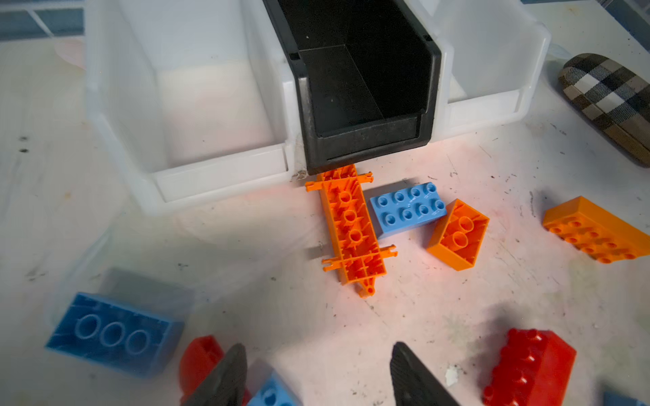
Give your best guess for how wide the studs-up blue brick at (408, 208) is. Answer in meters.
I'd estimate 0.034 meters.

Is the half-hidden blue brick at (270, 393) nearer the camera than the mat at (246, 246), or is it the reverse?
The half-hidden blue brick is closest.

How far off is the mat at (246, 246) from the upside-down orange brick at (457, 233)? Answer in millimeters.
roughly 177 millimeters

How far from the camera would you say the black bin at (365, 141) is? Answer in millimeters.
It's roughly 194 millimeters from the lens.

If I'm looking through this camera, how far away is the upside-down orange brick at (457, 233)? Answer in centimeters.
Depth: 19.1 centimeters.

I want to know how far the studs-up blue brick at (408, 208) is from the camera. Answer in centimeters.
Looks like 19.8 centimeters.

